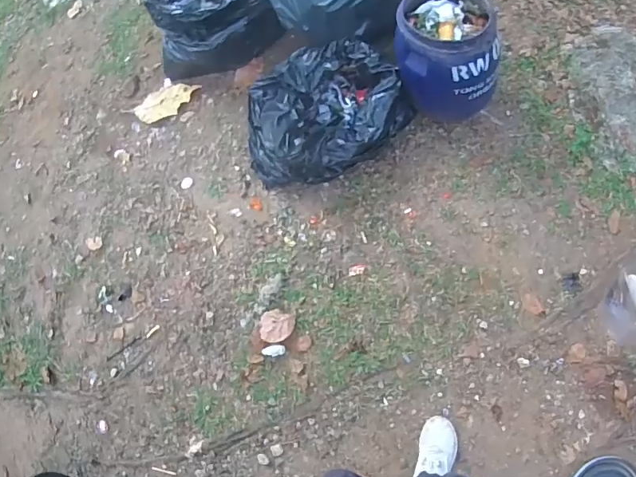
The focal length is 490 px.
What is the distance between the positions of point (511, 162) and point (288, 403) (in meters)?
1.12

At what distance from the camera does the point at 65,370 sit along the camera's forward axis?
178.7 cm

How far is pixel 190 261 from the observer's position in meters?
1.79

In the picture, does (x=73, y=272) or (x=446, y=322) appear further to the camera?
(x=73, y=272)

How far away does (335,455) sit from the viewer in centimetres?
143.8

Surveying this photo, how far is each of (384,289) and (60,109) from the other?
2.01 meters

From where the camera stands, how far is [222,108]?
203.8cm

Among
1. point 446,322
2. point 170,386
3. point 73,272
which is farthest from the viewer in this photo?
point 73,272

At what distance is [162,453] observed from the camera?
1.57m

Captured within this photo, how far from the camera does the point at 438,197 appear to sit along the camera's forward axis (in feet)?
5.33

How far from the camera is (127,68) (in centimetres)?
231.4

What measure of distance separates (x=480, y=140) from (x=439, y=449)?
1.06 meters

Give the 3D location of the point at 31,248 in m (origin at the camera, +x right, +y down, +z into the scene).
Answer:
(-1.370, -0.025, 2.064)

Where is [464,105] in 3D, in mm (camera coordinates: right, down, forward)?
(469, -457, 1545)

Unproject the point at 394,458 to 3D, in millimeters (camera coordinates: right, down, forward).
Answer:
(233, 676, 1396)

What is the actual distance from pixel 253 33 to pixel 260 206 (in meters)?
0.75

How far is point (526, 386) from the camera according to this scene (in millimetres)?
1367

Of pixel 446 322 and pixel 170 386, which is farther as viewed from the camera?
pixel 170 386

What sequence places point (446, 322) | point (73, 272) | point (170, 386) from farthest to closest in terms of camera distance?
point (73, 272) > point (170, 386) > point (446, 322)

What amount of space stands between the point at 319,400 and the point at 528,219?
0.91 meters

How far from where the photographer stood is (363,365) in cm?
148.4

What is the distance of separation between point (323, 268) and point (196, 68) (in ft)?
3.92
